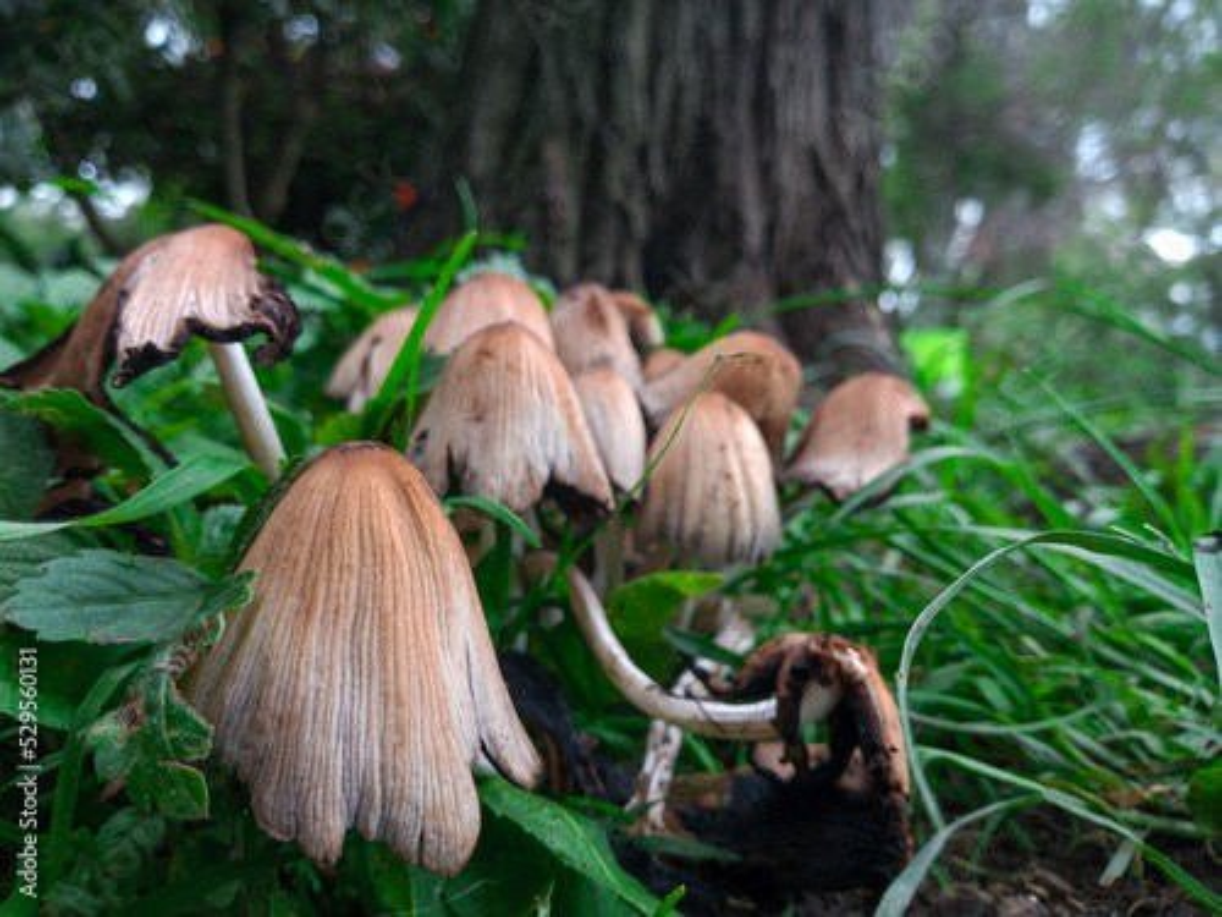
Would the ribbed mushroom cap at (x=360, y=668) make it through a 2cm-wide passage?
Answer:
No.
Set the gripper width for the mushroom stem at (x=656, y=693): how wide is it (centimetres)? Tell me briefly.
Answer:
That'd be about 0.4cm.
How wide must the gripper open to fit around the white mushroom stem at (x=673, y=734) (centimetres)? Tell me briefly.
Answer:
roughly 0.4cm
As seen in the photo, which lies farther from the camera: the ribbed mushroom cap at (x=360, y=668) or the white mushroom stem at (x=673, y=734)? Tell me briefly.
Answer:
The white mushroom stem, it's more distant.
